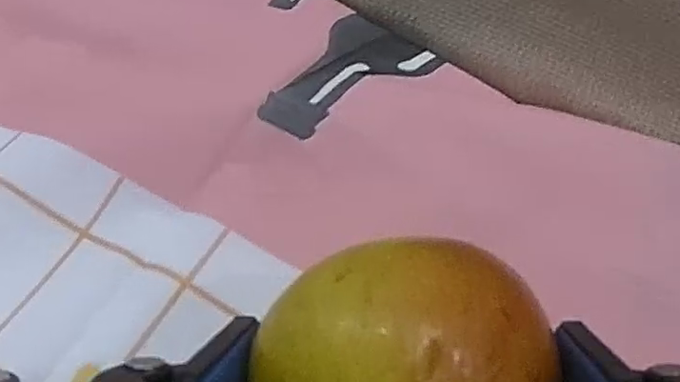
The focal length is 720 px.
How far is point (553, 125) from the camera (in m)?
0.25
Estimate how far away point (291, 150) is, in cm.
21.8
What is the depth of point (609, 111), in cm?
27.9
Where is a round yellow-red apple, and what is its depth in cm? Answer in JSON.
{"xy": [406, 375], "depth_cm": 10.6}
